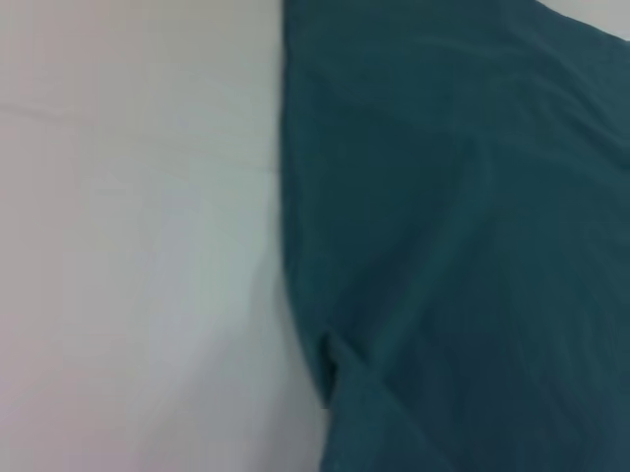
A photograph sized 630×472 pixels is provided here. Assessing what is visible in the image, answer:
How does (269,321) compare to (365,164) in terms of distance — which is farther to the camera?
(365,164)

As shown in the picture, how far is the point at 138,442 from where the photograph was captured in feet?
0.66

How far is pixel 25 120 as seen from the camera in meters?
0.27

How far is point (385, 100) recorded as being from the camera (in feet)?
1.24

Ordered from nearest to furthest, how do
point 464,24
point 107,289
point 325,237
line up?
1. point 107,289
2. point 325,237
3. point 464,24

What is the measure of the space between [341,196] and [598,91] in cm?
31.3

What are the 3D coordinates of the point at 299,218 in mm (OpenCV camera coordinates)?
(-4, -10, 290)

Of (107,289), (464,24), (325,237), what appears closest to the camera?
(107,289)

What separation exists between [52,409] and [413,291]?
0.533ft

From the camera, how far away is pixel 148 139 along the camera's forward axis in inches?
11.31

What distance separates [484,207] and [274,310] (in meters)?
0.16

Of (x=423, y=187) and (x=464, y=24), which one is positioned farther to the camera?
(x=464, y=24)

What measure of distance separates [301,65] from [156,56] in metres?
0.09

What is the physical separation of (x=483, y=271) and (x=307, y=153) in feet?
0.36

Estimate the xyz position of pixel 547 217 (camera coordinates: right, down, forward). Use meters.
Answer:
(0.144, -0.013, 0.364)

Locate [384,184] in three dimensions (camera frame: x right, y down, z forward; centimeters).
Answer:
(4.1, -3.0, 32.7)

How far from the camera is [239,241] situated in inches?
10.61

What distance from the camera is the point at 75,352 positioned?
21.2 centimetres

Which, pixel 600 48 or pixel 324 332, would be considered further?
pixel 600 48

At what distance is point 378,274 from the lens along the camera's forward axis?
0.28 metres

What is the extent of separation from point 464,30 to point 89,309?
14.83 inches

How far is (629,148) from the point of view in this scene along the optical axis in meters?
0.46

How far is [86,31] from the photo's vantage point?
31.8 centimetres
